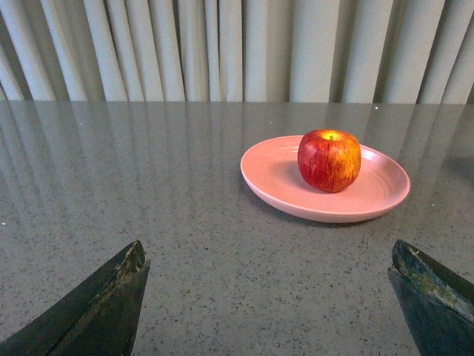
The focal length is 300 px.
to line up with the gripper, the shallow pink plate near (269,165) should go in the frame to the left.
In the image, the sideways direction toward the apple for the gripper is right.
